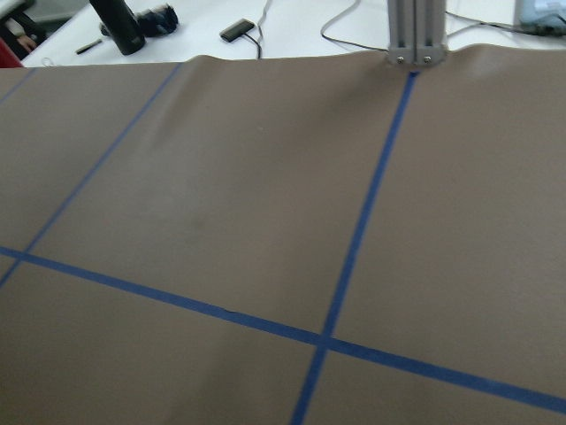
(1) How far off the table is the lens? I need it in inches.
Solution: 12.9 inches
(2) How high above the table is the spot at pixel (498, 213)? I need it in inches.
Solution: 0.0 inches
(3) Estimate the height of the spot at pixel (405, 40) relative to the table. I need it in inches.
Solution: 1.4 inches
